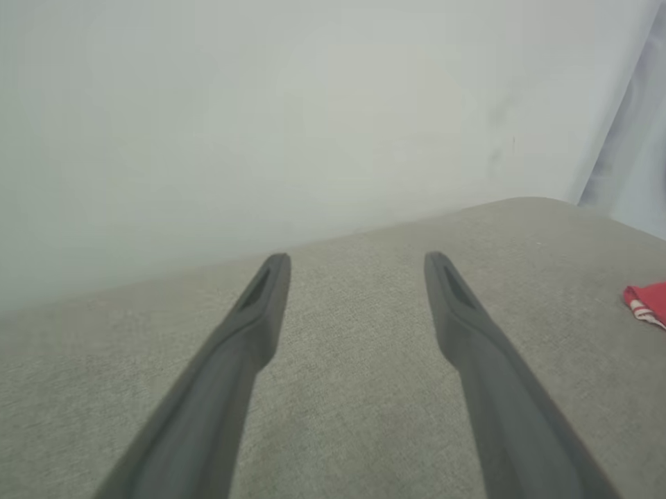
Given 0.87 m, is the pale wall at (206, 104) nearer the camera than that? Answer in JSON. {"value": true}
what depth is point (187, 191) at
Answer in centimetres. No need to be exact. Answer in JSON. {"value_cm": 44}
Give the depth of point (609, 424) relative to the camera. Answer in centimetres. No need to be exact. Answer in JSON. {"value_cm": 18}
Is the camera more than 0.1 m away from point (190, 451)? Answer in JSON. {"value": false}
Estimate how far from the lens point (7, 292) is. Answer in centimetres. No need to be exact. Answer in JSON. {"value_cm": 40}
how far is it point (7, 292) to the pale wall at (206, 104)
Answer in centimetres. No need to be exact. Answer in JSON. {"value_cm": 31}
